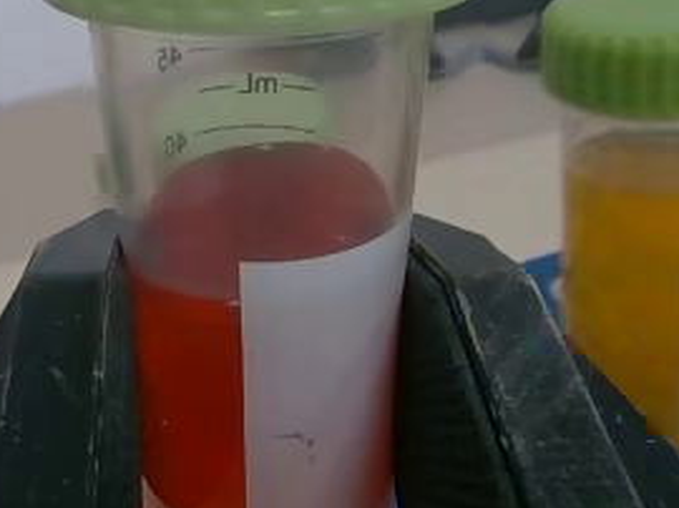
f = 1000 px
- The red test tube located at [215, 383] closer than 3 centimetres to the lens? (yes/no)
- no
- What is the depth value of the point at [529, 446]?
- I'd say 6.6 centimetres.
- Find which of the point at [277, 3] and the point at [617, 303] lies farther from the camera.
- The point at [617, 303], I'd say.
- What's the z-distance of the point at [360, 167] from the camera?
- Approximately 7.4 centimetres.
- i need the depth for the point at [225, 476]
- 8.1 centimetres, roughly.
- From the viewpoint of this shot, is the point at [559, 456] under 3.1 centimetres away? (yes/no)
- no
